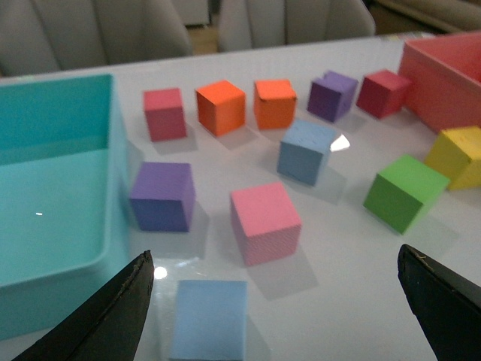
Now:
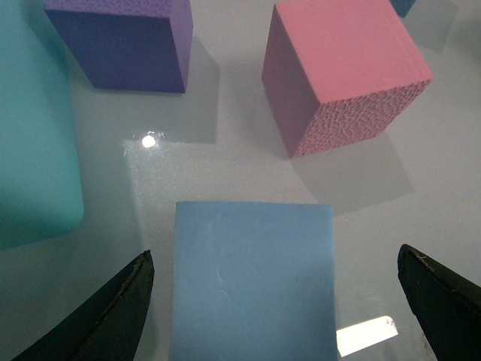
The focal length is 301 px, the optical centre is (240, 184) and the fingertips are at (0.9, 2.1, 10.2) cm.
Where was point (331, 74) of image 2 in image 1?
[252, 223]
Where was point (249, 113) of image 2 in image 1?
[224, 242]
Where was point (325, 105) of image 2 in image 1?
[250, 237]
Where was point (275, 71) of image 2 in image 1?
[234, 220]
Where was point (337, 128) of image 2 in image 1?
[264, 249]
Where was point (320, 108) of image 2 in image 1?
[248, 239]
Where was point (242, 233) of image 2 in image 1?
[204, 295]
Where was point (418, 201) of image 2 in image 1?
[321, 290]
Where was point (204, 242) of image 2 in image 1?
[187, 298]
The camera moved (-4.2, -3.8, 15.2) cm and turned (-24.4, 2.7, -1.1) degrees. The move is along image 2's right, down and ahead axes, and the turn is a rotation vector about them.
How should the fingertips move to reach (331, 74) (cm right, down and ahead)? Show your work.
In image 1: (252, 223)
Lens distortion: small
Without the rotation = (252, 223) rotated by (24.4, -2.7, 1.1) degrees = (238, 92)
Disparity in x = 238 - 331 = -93 px
Pixels from centre = 238 - 240 = -2 px
Depth = (focal length * move right - pixels from centre * move ahead) / disparity = (301 * (-4.2) - (-2) * 15.2) / (-93) = (-1264.2 - (-30.4)) / (-93) = -1233.8 / (-93) = 13.3 cm
Right of the camera = (x - centre x) * depth / focal length = (331 - 240) * 13.3 / 301 = 4.0 cm
Down from the camera = (y - centre y) * depth / focal length = (74 - 184) * 13.3 / 301 = -4.9 cm
Offset = (right, down, depth) - fingertips = (4.0, -4.9, 13.3) - (0.9, 2.1, 10.2) = (3.1, -7.0, 3.1) cm
Would the fingertips close on that exact spot? no
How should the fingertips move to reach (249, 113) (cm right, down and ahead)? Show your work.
In image 1: (224, 242)
Lens distortion: small
Without the rotation = (224, 242) rotated by (24.4, -2.7, 1.1) degrees = (209, 111)
Disparity in x = 209 - 249 = -40 px
Pixels from centre = 209 - 240 = -31 px
Depth = (focal length * move right - pixels from centre * move ahead) / disparity = (301 * (-4.2) - (-31) * 15.2) / (-40) = (-1264.2 - (-471.2)) / (-40) = -793 / (-40) = 19.8 cm
Right of the camera = (x - centre x) * depth / focal length = (249 - 240) * 19.8 / 301 = 0.6 cm
Down from the camera = (y - centre y) * depth / focal length = (113 - 184) * 19.8 / 301 = -4.7 cm
Offset = (right, down, depth) - fingertips = (0.6, -4.7, 19.8) - (0.9, 2.1, 10.2) = (-0.3, -6.8, 9.6) cm
Would the fingertips close on that exact spot? no
